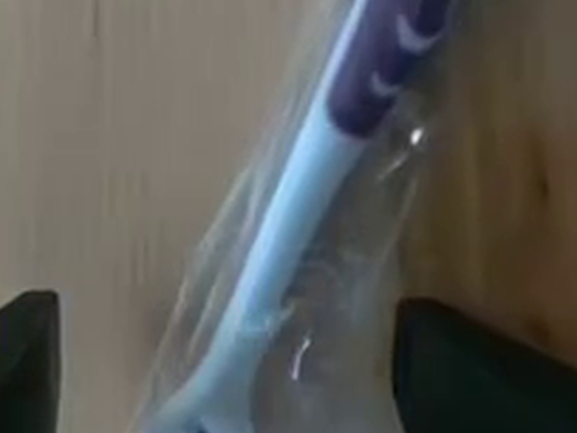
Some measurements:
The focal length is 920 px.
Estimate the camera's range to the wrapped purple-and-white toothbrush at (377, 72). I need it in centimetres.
9.2 centimetres

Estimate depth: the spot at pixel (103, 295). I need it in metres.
0.100 metres

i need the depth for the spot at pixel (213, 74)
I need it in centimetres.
9.4 centimetres

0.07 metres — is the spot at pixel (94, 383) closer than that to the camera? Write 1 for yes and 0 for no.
0

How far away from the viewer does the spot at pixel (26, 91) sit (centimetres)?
9.5 centimetres

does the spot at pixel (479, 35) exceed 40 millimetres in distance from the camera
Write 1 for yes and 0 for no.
1

